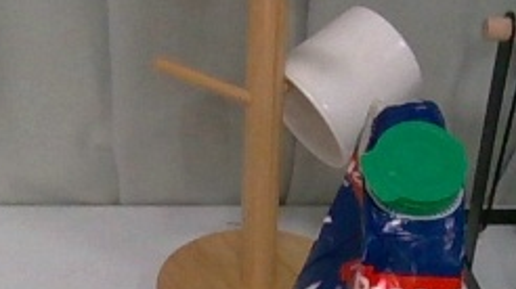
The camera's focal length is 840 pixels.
To grasp the green cap at (414, 170), the gripper must open about 3.1 centimeters.
